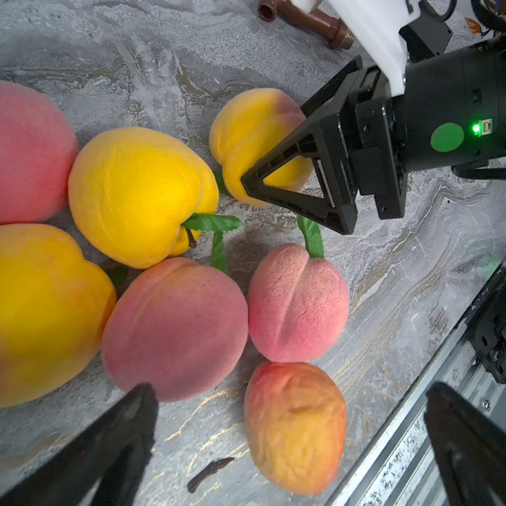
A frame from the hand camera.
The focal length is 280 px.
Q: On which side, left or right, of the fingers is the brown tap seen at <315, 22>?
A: Right
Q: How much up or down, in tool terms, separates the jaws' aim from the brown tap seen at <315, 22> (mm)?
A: Up: 144 millimeters
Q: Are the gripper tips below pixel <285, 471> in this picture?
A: No
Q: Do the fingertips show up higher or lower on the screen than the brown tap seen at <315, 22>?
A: Lower
